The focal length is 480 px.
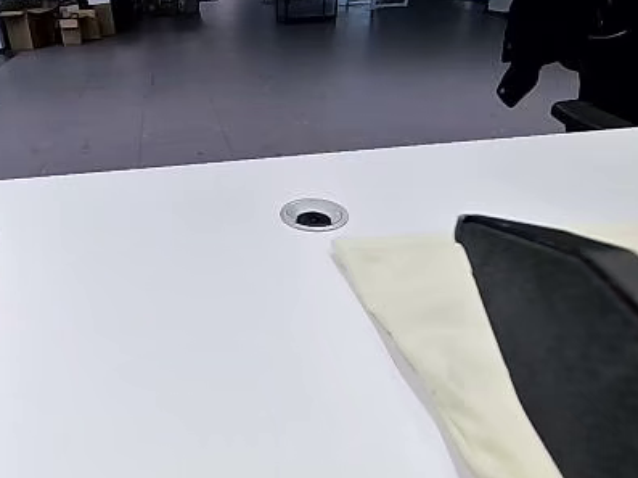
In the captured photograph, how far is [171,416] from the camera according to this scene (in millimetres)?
261

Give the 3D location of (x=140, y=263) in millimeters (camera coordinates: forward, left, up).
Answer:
(393, 150, -20)

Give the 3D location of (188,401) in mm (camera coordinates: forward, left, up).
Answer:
(272, 74, -92)

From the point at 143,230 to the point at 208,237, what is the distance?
0.06 m

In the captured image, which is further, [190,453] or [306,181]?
[306,181]

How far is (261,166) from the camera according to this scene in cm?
57.2

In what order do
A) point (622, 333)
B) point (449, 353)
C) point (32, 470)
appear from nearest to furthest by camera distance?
point (622, 333) < point (32, 470) < point (449, 353)

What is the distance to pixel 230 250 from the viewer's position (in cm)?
41.7

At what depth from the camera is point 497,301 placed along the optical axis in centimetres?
9.1

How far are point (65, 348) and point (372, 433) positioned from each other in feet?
0.65

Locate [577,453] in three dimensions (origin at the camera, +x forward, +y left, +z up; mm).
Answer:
(72, -34, -29)

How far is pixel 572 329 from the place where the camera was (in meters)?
0.07

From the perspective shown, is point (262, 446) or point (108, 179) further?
point (108, 179)

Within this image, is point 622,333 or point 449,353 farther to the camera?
point 449,353

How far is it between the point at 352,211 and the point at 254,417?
263mm

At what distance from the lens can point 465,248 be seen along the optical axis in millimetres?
97

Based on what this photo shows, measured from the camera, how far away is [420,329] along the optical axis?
0.34 metres

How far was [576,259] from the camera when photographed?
0.07 m

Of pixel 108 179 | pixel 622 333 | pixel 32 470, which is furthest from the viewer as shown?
pixel 108 179

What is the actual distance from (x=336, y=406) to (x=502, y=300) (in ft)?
0.67

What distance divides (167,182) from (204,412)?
32.6 centimetres

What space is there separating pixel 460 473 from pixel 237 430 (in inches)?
4.35

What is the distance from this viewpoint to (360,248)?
1.403ft
